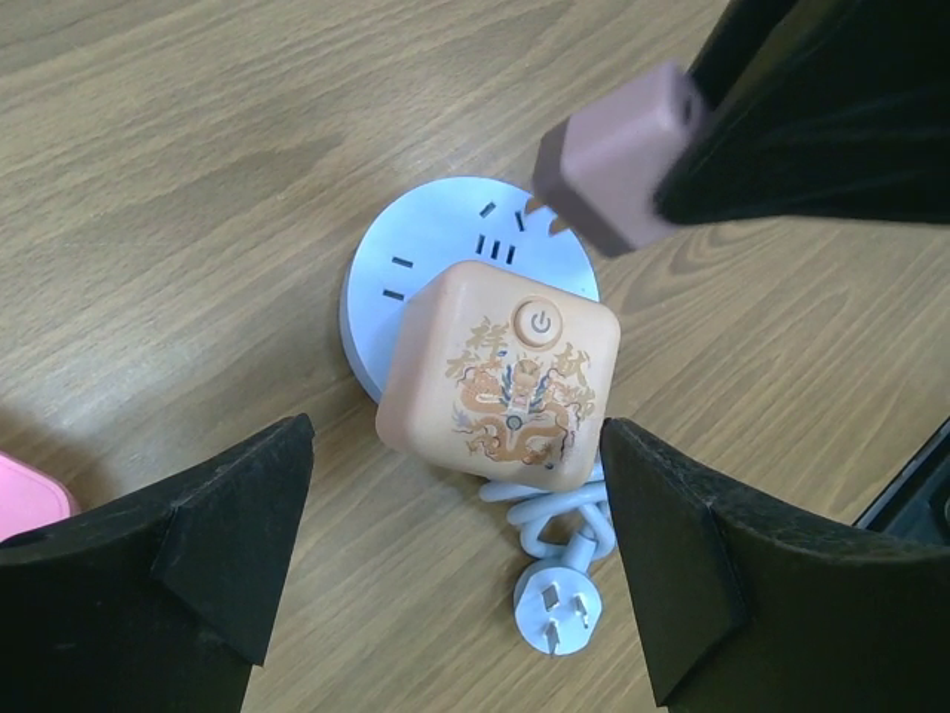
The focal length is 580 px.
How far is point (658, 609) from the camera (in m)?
0.109
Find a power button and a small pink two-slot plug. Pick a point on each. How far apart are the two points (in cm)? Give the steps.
Power button: pixel (539, 326), depth ≈ 15.9 cm
Small pink two-slot plug: pixel (34, 501), depth ≈ 16.8 cm
Offset across the image ≈ 15.5 cm
Depth offset = 16.8 - 15.9 = 0.9 cm
Total distance = √(offset across the image² + depth offset²) = √(15.5² + 0.9²) = 15.5 cm
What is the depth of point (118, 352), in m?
0.202
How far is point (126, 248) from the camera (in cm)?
20.4
